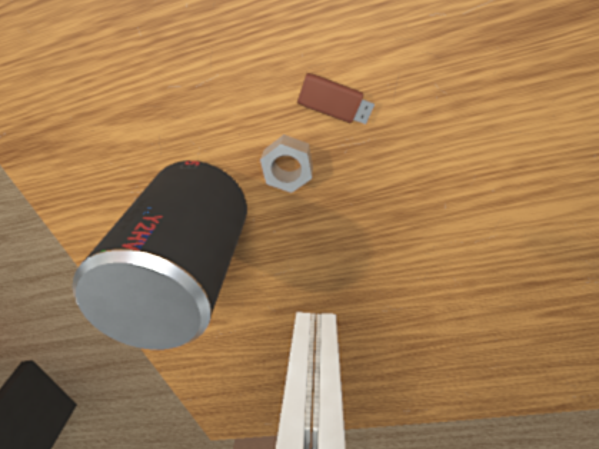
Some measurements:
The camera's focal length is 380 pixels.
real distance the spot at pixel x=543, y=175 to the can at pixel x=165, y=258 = 0.253 meters
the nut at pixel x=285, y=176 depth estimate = 0.268 meters
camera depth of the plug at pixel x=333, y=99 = 0.233 meters
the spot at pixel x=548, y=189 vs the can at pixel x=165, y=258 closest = the can at pixel x=165, y=258
